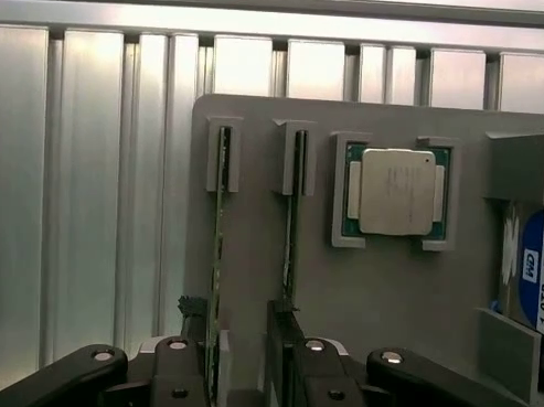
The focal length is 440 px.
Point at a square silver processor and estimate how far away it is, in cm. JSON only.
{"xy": [398, 177], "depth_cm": 21.7}
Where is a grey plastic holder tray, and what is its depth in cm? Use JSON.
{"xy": [383, 291], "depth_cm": 23.2}
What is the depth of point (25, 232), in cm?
23.1
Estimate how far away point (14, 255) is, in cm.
23.1
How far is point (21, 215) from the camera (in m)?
0.231
